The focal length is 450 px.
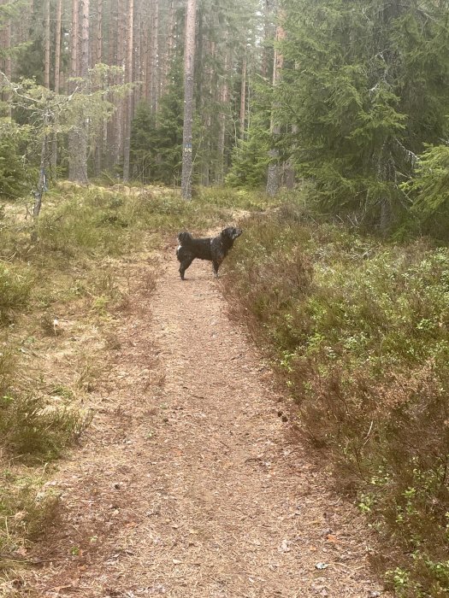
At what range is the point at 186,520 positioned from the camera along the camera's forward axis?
3609 mm

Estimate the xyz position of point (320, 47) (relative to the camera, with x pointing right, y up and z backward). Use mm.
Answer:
(2154, 5664, -10031)

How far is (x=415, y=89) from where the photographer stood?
10.1 m

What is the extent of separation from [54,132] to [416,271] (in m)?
8.73

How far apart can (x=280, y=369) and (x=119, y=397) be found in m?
2.12

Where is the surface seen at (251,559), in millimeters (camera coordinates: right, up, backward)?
(200, -1904, -3262)

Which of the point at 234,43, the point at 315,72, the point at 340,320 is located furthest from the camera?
the point at 234,43

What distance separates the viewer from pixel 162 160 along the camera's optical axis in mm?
28391

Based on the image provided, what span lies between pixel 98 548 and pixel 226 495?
1.20 metres

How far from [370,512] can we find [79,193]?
16086 mm

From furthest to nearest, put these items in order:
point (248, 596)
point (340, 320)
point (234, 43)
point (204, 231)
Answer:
point (234, 43)
point (204, 231)
point (340, 320)
point (248, 596)

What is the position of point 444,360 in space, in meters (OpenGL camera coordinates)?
(2.12, -0.60, -4.30)

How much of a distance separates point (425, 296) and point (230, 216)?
11.6m

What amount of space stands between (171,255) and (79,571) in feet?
33.9

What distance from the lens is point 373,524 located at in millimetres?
3289

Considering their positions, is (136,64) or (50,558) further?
(136,64)

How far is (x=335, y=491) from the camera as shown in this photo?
153 inches

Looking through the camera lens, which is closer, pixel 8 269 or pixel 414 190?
pixel 8 269

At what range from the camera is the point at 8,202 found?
1334 cm

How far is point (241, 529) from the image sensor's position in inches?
140

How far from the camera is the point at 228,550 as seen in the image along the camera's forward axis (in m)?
3.33

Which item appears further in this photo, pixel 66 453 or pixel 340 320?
pixel 340 320

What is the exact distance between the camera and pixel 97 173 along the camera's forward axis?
31281 mm
